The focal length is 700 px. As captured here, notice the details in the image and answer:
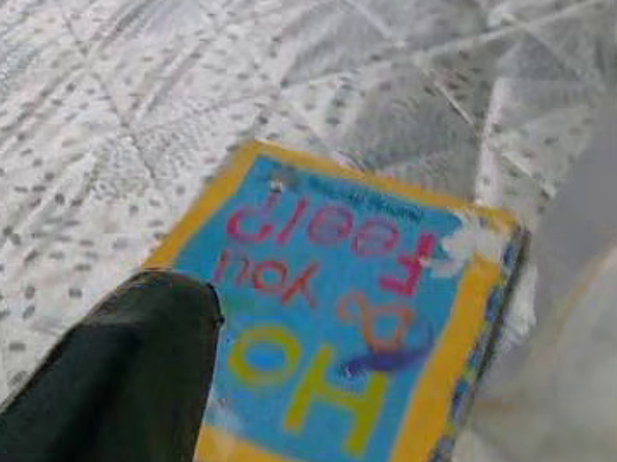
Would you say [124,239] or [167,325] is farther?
[124,239]

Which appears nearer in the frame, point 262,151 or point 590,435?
point 590,435

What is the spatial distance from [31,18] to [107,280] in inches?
11.72

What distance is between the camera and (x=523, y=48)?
48.1 cm

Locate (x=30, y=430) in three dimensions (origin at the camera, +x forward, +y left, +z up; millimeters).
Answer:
(63, 24, -17)

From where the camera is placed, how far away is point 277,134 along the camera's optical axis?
42.9 centimetres

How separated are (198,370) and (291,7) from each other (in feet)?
1.57

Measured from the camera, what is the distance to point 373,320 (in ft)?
1.05

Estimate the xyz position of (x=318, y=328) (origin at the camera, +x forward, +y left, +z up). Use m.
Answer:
(0.318, -0.005, -0.044)

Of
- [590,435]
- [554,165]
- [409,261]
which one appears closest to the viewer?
[590,435]

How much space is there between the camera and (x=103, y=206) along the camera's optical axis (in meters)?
0.40

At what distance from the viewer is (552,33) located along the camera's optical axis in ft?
1.61

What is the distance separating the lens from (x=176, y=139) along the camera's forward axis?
0.43m

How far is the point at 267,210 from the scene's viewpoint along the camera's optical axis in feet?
1.24

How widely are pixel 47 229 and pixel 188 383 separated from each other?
0.32 metres

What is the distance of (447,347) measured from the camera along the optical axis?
30.6 cm

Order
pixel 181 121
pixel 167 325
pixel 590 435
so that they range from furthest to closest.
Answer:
pixel 181 121 → pixel 590 435 → pixel 167 325

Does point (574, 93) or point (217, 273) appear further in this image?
point (574, 93)

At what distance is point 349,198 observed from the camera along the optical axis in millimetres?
381

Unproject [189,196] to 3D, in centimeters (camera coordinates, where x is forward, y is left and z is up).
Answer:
(39.6, 6.4, 1.9)

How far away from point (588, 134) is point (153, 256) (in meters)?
0.26

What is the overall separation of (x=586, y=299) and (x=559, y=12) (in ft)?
1.18

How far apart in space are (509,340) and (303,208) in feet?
0.43
